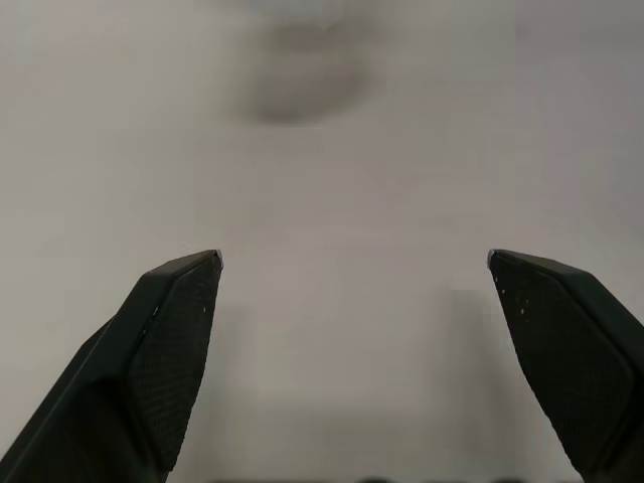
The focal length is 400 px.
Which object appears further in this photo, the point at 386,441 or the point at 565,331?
the point at 386,441

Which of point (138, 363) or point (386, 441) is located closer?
point (138, 363)

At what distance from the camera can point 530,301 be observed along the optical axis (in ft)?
0.27

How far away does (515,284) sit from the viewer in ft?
0.30

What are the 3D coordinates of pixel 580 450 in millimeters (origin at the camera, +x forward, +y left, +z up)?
(68, -45, -37)

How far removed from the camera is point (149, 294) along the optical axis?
69mm

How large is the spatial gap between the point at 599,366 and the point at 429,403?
4.6cm

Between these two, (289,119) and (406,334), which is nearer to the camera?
(406,334)

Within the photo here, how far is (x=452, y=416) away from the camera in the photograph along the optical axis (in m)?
0.10

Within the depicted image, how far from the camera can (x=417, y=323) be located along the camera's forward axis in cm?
11.0

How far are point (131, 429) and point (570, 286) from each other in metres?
0.08

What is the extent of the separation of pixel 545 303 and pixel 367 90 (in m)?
0.13

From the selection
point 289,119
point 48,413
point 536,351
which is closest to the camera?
point 48,413

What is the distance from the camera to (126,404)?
0.191ft

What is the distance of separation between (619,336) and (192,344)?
76 mm

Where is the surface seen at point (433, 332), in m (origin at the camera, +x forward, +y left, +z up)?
(0.108, -0.030, -0.025)

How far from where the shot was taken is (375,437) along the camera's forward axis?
99mm

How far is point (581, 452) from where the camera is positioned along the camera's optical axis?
68 millimetres

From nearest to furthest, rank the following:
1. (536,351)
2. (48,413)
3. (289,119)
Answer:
(48,413) → (536,351) → (289,119)

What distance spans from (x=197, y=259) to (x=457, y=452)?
75mm

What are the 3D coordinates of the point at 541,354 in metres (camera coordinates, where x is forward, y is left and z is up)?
(0.079, -0.044, -0.023)

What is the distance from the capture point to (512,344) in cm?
10.0
